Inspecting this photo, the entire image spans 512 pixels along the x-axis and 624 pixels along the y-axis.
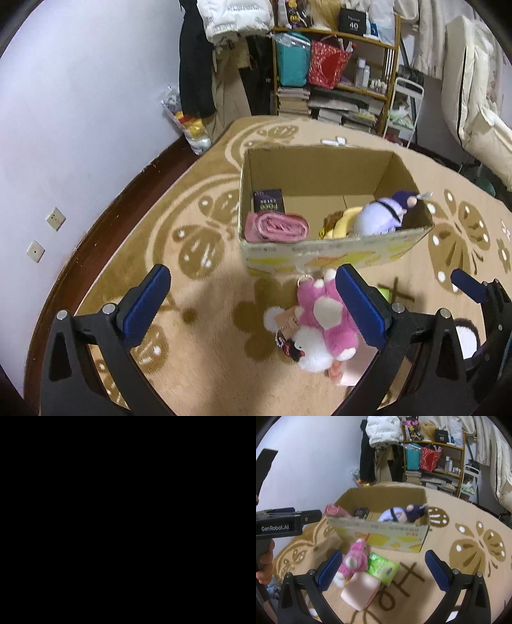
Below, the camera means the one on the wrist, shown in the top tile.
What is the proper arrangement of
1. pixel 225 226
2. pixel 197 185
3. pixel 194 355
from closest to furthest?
pixel 194 355
pixel 225 226
pixel 197 185

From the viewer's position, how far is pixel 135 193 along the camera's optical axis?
103.9 centimetres

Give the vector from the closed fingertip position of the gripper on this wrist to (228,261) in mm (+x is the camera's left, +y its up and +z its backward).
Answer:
(36, -42, -153)

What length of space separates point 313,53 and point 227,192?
3.025 feet

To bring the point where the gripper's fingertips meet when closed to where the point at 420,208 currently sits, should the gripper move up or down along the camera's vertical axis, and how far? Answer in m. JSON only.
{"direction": "up", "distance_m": 0.035}

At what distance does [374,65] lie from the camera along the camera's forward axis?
82.1 centimetres

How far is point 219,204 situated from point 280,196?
0.12 m

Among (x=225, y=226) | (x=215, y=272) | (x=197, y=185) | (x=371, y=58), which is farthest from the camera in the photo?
(x=371, y=58)

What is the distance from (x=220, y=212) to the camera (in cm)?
35.6

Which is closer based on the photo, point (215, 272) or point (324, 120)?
point (215, 272)

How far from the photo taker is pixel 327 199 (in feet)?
1.11

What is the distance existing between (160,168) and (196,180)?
912mm

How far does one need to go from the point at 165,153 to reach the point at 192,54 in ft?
2.17

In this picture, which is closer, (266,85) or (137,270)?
(137,270)

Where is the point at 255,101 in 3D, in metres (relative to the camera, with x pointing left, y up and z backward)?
(-0.010, 0.663, -1.090)

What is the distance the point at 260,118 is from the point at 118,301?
0.64 m

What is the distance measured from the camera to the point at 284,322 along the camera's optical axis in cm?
22.3

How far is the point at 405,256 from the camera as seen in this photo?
10.17 inches

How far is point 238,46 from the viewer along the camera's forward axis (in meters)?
0.82

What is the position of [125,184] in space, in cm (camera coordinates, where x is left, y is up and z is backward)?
(74.9, 14.5, -97.4)

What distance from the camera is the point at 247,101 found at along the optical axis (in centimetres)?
104.7

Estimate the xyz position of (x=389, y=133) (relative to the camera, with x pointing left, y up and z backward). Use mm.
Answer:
(-911, 508, -1025)

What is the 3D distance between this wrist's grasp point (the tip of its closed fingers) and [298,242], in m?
0.06

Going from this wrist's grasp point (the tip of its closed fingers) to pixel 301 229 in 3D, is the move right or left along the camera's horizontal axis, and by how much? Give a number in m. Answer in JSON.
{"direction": "right", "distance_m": 0.040}

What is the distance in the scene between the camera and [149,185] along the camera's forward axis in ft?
3.68

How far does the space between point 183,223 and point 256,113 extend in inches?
40.43

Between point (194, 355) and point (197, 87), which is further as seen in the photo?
point (197, 87)
